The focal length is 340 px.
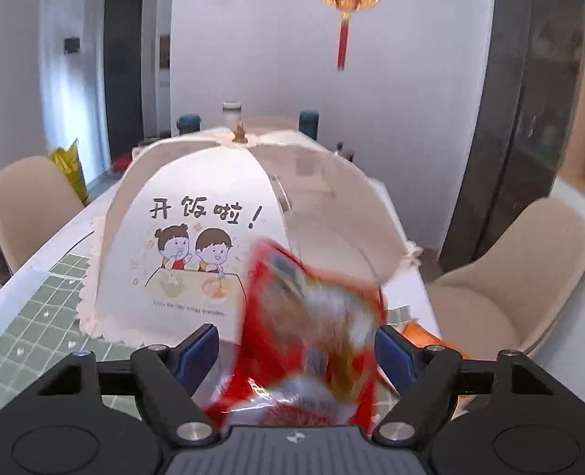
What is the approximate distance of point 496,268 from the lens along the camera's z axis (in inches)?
43.96

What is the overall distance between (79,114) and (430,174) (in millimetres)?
2878

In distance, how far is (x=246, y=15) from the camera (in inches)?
62.70

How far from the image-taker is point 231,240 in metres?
0.501

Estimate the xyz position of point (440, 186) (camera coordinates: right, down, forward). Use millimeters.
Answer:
(916, -320, 1984)

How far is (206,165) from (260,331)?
0.477m

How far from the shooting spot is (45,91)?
1977 millimetres

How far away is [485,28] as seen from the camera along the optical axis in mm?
1444

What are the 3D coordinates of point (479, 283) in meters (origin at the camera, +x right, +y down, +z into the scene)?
(0.728, 0.175, 1.190)

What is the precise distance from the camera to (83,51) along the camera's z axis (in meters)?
2.292

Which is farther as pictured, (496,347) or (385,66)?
(385,66)

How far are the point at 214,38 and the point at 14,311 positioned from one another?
67.90 inches

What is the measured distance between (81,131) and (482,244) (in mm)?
3216

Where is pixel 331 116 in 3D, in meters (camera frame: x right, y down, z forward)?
(0.217, -0.685, 1.852)

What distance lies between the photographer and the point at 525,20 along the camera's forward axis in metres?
1.091

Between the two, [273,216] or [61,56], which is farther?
[61,56]

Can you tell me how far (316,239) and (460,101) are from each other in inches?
65.56

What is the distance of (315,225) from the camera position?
0.563 m

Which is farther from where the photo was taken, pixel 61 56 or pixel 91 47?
pixel 91 47

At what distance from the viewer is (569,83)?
2.947 feet

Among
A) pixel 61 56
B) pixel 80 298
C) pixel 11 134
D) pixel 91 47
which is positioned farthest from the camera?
pixel 91 47

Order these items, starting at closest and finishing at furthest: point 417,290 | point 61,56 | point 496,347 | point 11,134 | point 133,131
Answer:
point 417,290, point 496,347, point 11,134, point 61,56, point 133,131

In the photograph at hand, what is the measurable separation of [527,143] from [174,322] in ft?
5.027
